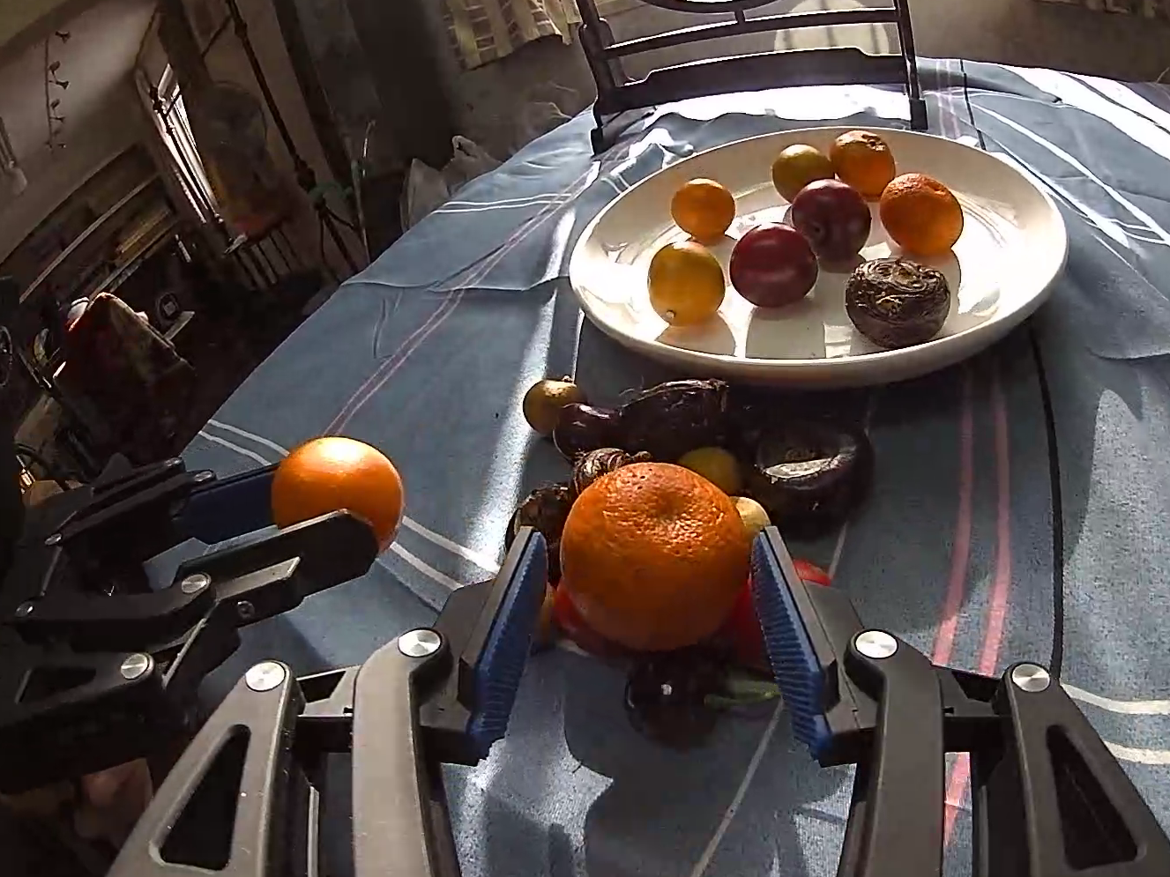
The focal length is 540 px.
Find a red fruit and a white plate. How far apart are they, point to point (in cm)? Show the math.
Red fruit: at (771, 263), depth ≈ 22.1 cm
White plate: at (1007, 258), depth ≈ 21.3 cm
Offset across the image ≈ 12.0 cm
Depth offset = 22.1 − 21.3 = 0.8 cm
Distance = √(offset across the image² + depth offset²) = √(12.0² + 0.8²) = 12.0 cm
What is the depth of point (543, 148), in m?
0.59
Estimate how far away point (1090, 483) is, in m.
0.13
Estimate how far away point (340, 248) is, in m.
1.95
